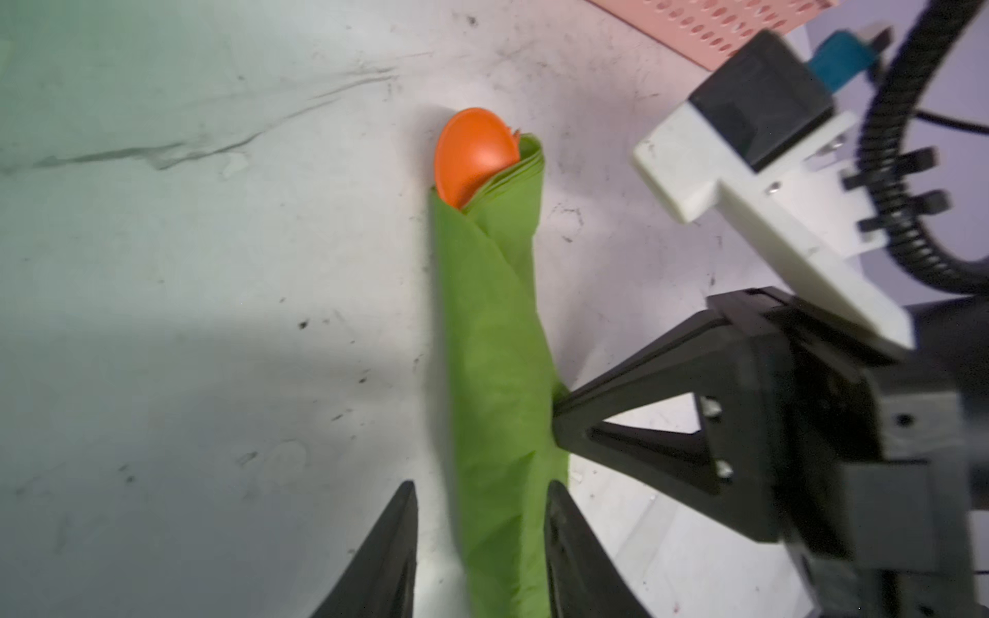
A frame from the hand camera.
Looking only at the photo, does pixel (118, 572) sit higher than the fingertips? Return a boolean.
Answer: false
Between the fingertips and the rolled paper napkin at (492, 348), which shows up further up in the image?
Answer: the rolled paper napkin at (492, 348)
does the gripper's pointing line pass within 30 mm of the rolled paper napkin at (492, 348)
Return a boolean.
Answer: true
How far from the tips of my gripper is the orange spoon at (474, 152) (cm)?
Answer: 11.9
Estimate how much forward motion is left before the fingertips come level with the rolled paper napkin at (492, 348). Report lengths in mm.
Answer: 50
